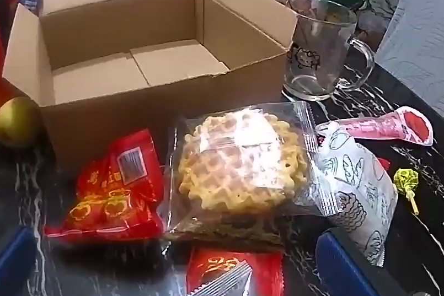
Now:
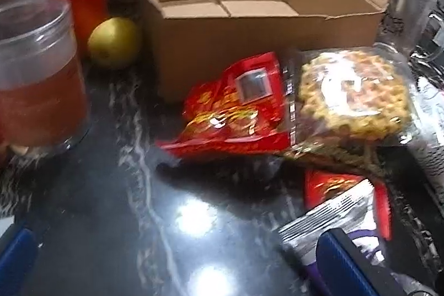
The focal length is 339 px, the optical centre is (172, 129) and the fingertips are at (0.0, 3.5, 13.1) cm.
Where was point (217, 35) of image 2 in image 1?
[104, 109]
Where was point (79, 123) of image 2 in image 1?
out of view
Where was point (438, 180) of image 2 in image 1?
[352, 237]
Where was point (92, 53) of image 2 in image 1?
out of view
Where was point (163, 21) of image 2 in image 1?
[42, 109]
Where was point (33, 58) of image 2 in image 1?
out of view
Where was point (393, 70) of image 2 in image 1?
[285, 128]
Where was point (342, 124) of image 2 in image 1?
[218, 203]
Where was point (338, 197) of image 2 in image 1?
[215, 280]
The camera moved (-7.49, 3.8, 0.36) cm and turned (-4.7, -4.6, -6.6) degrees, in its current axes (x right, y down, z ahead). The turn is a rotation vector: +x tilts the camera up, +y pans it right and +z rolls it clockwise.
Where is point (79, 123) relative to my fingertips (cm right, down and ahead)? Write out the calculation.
In image 1: out of view, so can't triangulate
Depth ≈ 27.4 cm
Right of the camera ≈ -7.7 cm
Down from the camera ≈ -0.4 cm
Offset = (right, down, depth) − fingertips = (-7.7, -0.4, 27.4) − (0.0, 3.5, 13.1) = (-7.7, -3.9, 14.3) cm
Between the fingers? no
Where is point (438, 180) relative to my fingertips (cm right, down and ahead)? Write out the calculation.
In image 1: (352, 237)
Lens distortion: too large to triangulate
Depth ≈ 21.3 cm
Right of the camera ≈ 21.9 cm
Down from the camera ≈ 4.2 cm
Offset = (right, down, depth) − fingertips = (21.9, 4.2, 21.3) − (0.0, 3.5, 13.1) = (21.9, 0.7, 8.2) cm
Between the fingers? no
